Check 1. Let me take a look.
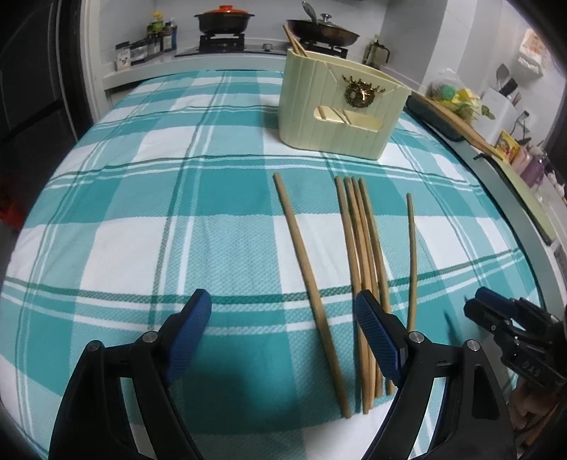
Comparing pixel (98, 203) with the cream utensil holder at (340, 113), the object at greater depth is the cream utensil holder at (340, 113).
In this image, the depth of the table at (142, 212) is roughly 0.178 m.
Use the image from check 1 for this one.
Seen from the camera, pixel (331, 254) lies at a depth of 0.180 m.
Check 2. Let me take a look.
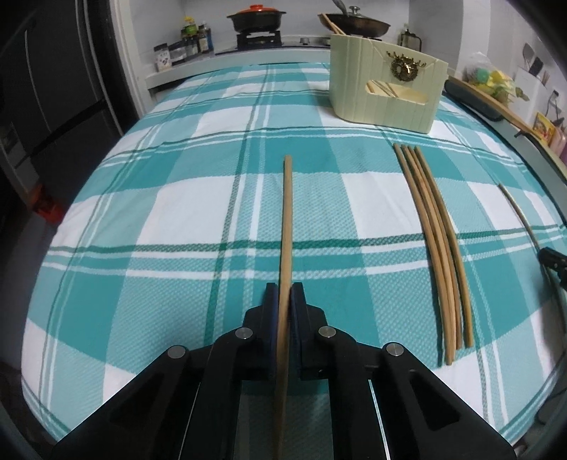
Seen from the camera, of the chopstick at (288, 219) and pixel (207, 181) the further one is pixel (207, 181).
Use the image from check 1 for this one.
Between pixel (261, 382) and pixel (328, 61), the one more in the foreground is pixel (261, 382).
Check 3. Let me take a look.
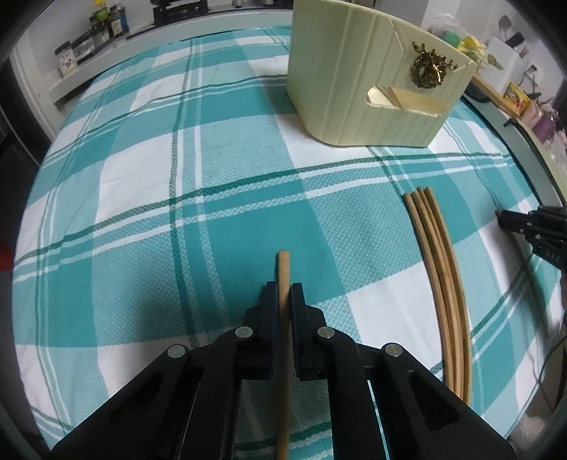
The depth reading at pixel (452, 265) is 0.134 m.
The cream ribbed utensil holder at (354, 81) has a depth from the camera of 0.118 m.
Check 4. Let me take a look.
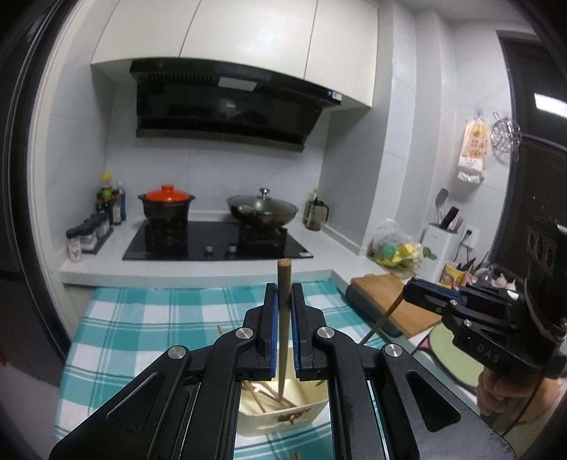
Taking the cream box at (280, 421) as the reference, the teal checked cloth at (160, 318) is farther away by 0.246 m.
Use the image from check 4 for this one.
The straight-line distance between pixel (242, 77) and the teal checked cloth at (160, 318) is 0.848 m.
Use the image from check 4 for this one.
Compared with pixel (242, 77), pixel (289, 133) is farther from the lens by 0.386 m.
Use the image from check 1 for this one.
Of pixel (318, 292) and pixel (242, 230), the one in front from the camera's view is pixel (318, 292).
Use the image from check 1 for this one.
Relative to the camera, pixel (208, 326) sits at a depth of 0.131 m.
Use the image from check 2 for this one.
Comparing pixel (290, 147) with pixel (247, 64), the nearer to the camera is pixel (290, 147).
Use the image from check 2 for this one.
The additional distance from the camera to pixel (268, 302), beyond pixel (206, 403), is 0.060 m.
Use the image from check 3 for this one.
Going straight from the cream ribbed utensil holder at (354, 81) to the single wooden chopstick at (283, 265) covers 0.134 m.
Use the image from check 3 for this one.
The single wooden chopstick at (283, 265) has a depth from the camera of 0.128 m.
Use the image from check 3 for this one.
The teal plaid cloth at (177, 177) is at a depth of 0.154 m.
